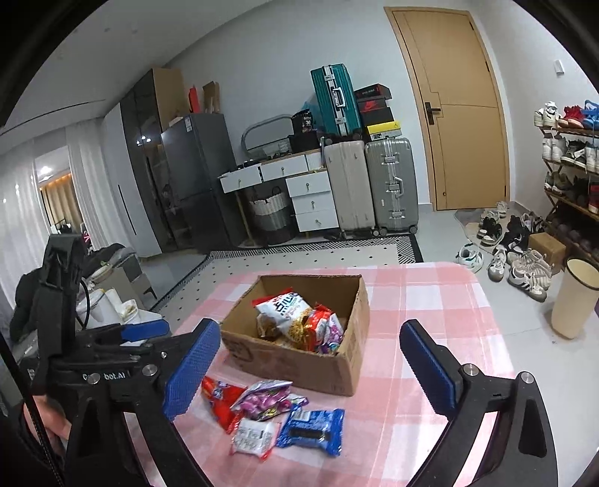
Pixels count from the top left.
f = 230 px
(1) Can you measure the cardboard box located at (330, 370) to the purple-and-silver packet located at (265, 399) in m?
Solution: Measured point to point, the cardboard box located at (330, 370) and the purple-and-silver packet located at (265, 399) are 0.104 m apart.
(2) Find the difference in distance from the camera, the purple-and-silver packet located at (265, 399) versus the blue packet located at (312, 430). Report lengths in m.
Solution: The camera's distance to the purple-and-silver packet located at (265, 399) is greater than its distance to the blue packet located at (312, 430) by 0.038 m.
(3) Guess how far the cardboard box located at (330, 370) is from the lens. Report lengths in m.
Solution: The distance from the camera to the cardboard box located at (330, 370) comes out to 0.285 m.
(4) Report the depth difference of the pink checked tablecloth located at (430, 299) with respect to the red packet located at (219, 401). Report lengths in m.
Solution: The depth of the pink checked tablecloth located at (430, 299) minus the depth of the red packet located at (219, 401) comes out to 0.158 m.
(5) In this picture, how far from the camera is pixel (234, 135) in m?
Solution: Pixel (234, 135) has a depth from the camera of 2.475 m.
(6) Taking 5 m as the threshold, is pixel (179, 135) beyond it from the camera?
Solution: No
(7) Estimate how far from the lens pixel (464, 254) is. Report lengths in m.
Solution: Measured from the camera, pixel (464, 254) is 1.368 m away.
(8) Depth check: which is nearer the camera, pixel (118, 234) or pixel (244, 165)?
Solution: Weighing pixel (118, 234) against pixel (244, 165) for camera distance, the nearer is pixel (244, 165).
